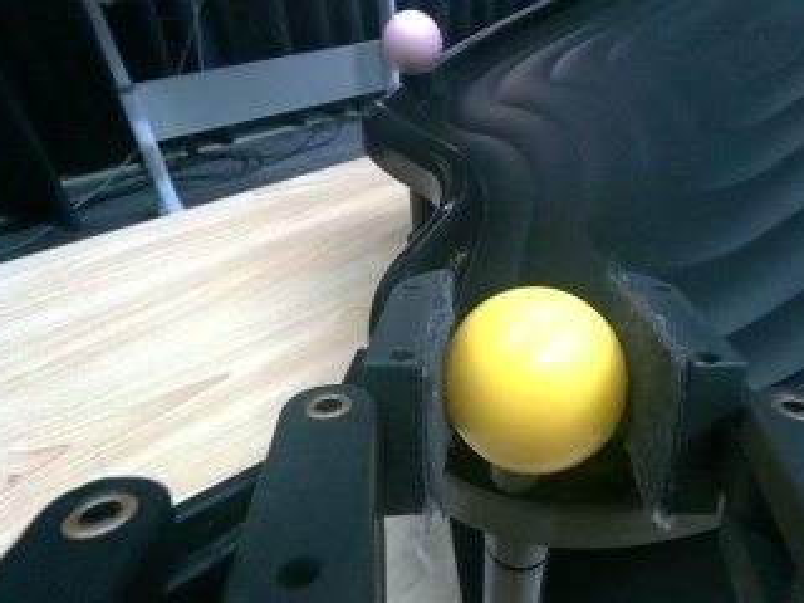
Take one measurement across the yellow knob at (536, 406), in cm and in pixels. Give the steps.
Real size: about 3.2 cm
Edge pixels: (536, 287), (536, 478)
Size in the image = 478 - 287 = 191 px
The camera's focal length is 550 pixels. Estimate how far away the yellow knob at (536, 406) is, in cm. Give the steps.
Distance = focal length * real size / size in the image = 550 * 3.2 / 191 = 9.2 cm
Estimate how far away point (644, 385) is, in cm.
8.5
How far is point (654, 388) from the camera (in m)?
0.081
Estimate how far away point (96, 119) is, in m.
1.682
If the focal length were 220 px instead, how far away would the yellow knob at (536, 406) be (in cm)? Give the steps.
Distance = focal length * real size / size in the image = 220 * 3.2 / 191 = 3.7 cm
